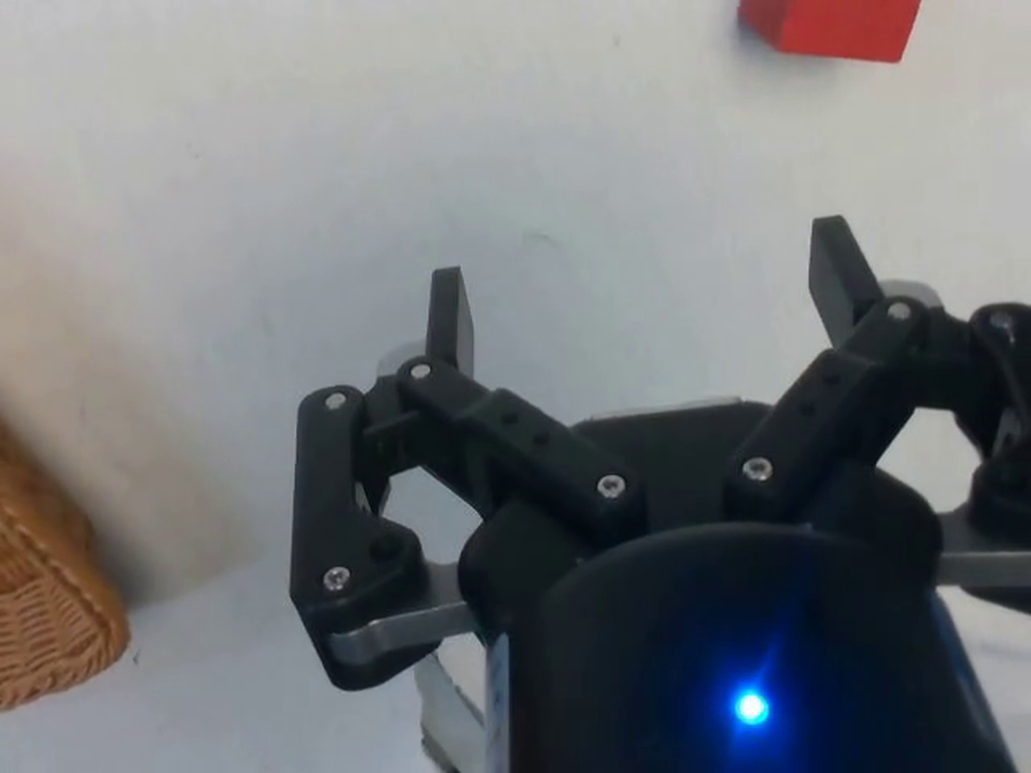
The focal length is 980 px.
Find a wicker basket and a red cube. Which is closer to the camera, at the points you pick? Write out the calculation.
Wicker basket: at (49, 604), depth ≈ 49.8 cm
Red cube: at (833, 26), depth ≈ 35.5 cm
Depths: 35.5 < 49.8
Closer: red cube
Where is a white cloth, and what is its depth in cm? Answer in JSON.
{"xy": [292, 161], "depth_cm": 40.8}
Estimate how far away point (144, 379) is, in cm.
45.8
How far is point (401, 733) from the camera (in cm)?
63.5
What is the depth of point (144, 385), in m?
0.461
